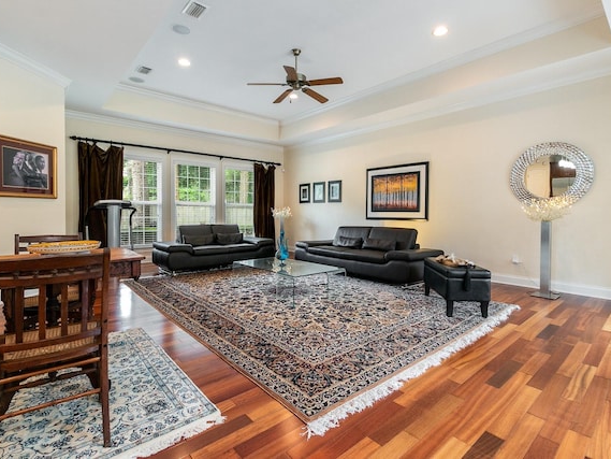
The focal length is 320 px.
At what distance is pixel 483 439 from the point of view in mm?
1560

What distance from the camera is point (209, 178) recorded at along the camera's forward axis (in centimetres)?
748

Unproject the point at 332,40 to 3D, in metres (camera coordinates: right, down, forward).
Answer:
(0.34, -2.36, 4.02)

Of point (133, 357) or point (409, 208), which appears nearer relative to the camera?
point (133, 357)

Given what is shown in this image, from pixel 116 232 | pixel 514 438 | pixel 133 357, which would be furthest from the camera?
pixel 116 232

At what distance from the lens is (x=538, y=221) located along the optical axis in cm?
449

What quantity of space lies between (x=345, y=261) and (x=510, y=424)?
3.73m

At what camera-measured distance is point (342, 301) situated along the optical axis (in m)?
3.82

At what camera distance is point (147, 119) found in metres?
6.16

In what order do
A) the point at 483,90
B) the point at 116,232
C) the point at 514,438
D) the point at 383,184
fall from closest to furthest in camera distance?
the point at 514,438 → the point at 483,90 → the point at 116,232 → the point at 383,184

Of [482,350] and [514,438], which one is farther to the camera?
[482,350]

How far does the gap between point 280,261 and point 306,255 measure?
4.20ft

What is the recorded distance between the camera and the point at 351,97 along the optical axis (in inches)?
235

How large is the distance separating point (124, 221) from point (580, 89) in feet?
25.2

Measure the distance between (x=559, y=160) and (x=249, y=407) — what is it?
489cm

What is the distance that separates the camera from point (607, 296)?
398 centimetres

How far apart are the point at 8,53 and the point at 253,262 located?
12.1 ft

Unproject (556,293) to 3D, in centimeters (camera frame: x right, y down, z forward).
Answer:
(331, 85, 419)

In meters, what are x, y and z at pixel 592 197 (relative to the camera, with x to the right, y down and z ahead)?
(3.68, -0.41, 4.08)

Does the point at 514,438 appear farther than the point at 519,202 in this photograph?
No

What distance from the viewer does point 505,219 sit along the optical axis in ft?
15.8

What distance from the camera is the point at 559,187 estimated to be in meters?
4.30

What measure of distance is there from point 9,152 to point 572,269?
7114 mm
